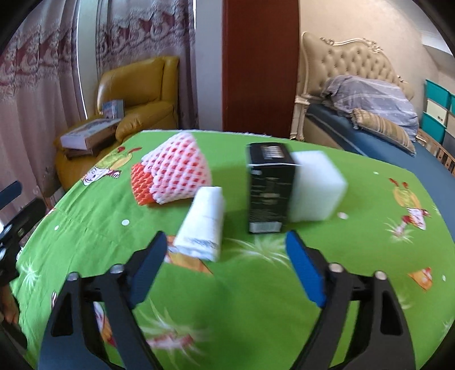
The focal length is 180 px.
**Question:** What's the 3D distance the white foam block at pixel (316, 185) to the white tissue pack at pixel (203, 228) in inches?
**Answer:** Around 4.5 in.

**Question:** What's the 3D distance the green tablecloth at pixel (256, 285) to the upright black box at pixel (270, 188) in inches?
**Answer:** Around 3.4 in.

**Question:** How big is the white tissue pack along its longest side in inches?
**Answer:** It comes to about 2.9 in.

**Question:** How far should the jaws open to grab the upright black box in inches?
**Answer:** Roughly 1.4 in.

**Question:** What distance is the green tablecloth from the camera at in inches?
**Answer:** That's 5.4 in.

